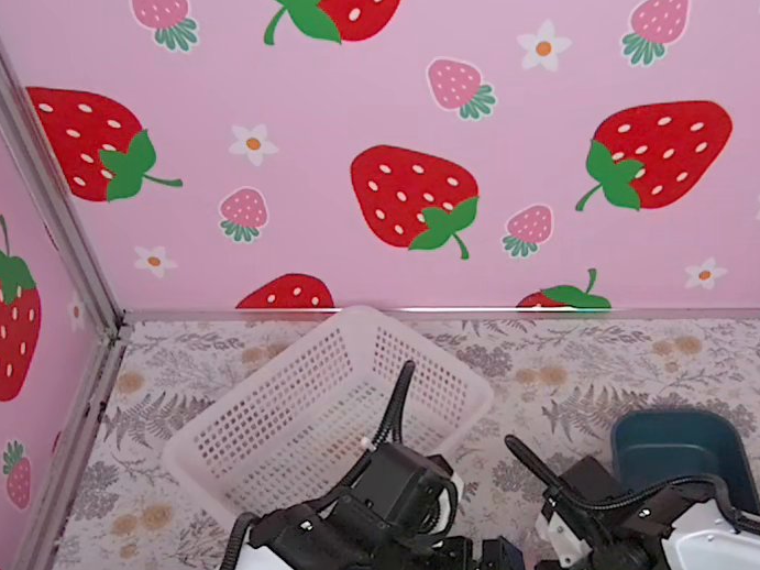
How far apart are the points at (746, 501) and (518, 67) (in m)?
0.594
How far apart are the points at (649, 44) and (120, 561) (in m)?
0.893
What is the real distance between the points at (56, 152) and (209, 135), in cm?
20.8
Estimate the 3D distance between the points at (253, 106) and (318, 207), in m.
0.171
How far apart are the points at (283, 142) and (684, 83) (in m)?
0.517
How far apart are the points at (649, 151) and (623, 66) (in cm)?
13.3
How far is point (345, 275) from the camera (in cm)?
124.2
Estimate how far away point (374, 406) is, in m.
1.117
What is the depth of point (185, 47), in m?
0.959
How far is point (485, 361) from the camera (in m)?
1.189
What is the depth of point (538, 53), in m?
0.970
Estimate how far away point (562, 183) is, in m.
1.115
